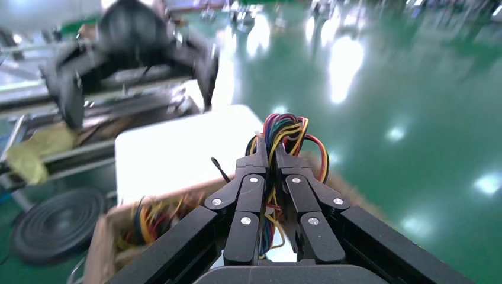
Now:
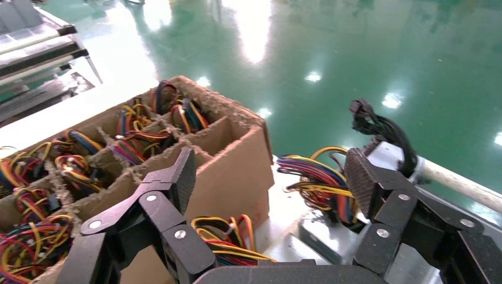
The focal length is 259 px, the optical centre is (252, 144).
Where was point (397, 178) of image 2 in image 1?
on the gripper
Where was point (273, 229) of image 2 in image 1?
out of view
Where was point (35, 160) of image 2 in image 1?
[165, 214]
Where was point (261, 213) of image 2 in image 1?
out of view
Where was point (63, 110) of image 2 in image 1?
[171, 131]
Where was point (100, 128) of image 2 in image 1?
hidden
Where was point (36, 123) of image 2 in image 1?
[148, 138]
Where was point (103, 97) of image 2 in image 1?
[207, 128]
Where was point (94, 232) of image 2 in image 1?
on the gripper
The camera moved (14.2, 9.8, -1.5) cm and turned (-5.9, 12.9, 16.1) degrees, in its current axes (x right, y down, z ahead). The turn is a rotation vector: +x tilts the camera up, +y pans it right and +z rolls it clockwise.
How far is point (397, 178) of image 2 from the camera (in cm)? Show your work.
Same point in image 1: it moves with the camera, so can't triangulate
Estimated depth ≈ 12.0 cm
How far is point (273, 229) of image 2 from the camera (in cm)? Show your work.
Same point in image 1: out of view, so can't triangulate
Estimated depth ≈ 44.4 cm
